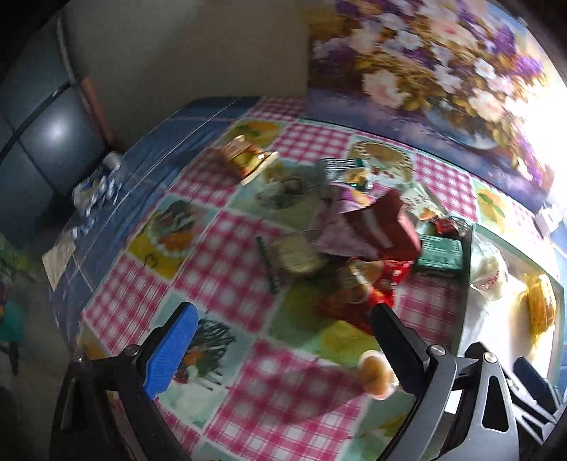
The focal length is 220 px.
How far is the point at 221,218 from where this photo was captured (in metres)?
0.283

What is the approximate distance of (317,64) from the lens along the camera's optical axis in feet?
1.005

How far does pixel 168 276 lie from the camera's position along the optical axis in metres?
0.245

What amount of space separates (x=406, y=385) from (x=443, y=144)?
0.418 meters

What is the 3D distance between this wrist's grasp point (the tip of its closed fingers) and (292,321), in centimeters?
8.8

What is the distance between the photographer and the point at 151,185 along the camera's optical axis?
34.6 cm

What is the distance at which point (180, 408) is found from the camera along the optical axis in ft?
0.522

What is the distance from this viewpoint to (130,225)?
0.984 feet

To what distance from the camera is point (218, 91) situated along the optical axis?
533mm

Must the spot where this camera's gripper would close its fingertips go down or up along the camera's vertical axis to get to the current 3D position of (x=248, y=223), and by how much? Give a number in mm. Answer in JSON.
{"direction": "up", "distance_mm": 61}

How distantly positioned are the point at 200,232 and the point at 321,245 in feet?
0.529

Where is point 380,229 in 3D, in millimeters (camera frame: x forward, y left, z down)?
(185, -89, -13)

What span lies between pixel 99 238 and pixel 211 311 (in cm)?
28.7

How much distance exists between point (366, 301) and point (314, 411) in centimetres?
11.6

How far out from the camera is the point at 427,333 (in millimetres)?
179

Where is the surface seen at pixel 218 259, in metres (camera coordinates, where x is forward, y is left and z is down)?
(0.251, 0.076, 0.019)

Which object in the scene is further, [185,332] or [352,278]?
[352,278]

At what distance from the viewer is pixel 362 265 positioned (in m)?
0.186

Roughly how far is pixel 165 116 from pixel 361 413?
105.2 cm

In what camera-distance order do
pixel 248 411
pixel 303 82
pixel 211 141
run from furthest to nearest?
1. pixel 303 82
2. pixel 211 141
3. pixel 248 411

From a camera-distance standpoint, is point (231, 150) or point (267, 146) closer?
point (231, 150)

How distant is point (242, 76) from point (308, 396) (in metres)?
0.694

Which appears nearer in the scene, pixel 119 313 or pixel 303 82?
pixel 119 313

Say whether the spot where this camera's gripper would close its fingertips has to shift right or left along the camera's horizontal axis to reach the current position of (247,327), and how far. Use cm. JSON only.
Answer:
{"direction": "left", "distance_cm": 3.5}

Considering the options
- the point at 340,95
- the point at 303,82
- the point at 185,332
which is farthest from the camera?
the point at 303,82

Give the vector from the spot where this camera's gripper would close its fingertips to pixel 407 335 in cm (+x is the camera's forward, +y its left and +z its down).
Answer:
(-5.4, -5.4, 0.5)

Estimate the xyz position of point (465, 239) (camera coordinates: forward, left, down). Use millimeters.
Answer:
(216, -246, -6)
